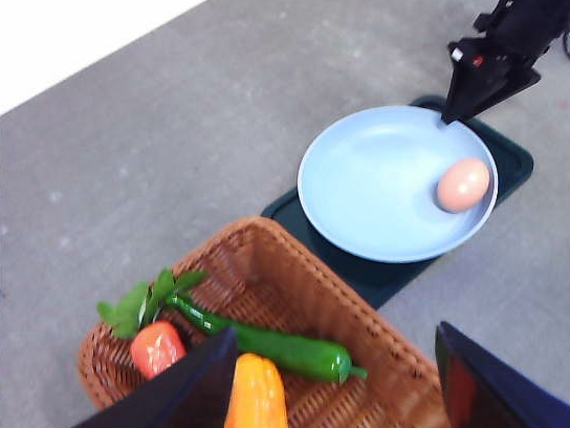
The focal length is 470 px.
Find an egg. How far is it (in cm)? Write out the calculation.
Location: (463, 183)
Opposite edges: (438, 201), (487, 168)
Span in the image = sqrt((487 - 438)^2 + (201 - 168)^2) = 59 px
Real span ≈ 5.9 cm
Distance = focal length * real span / span in the image = 470 * 5.9 / 59 = 47.0 cm
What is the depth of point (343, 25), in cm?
70.0
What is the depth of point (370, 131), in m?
0.56
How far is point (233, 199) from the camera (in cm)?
54.0
